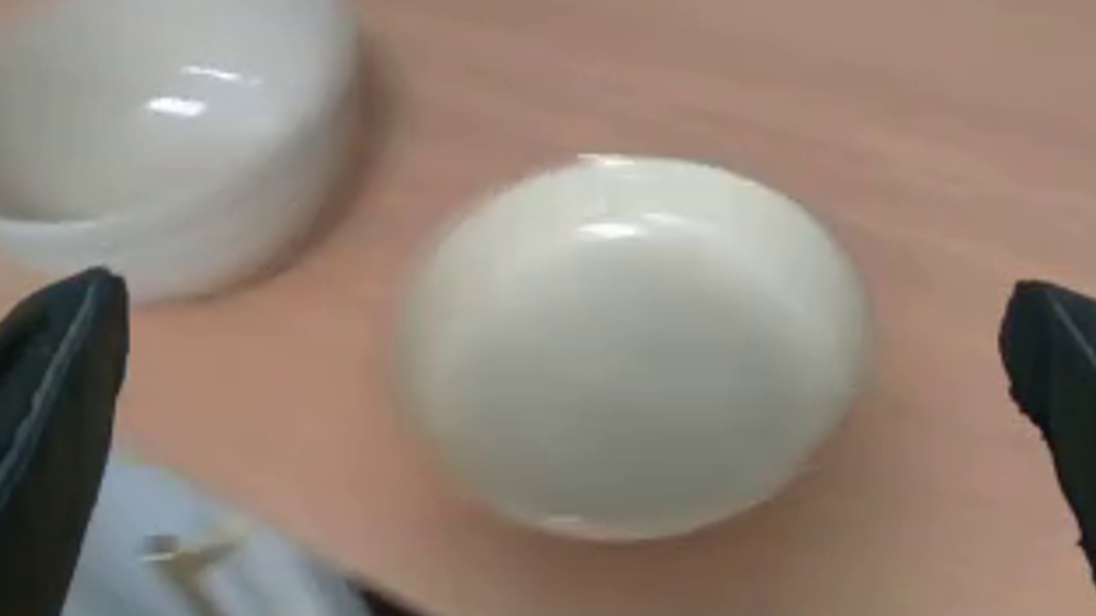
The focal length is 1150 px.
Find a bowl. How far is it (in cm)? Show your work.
Pixel: (639, 323)
Edge pixels: (400, 350), (866, 350)
Size in pixels = 866 − 400 = 466 px
True size ≈ 13.3 cm
Depth = focal length × true size ÷ size in pixels = 1150 × 13.3 ÷ 466 = 32.8 cm
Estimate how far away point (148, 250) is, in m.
0.34
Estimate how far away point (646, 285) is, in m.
0.35
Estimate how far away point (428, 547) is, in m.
0.30
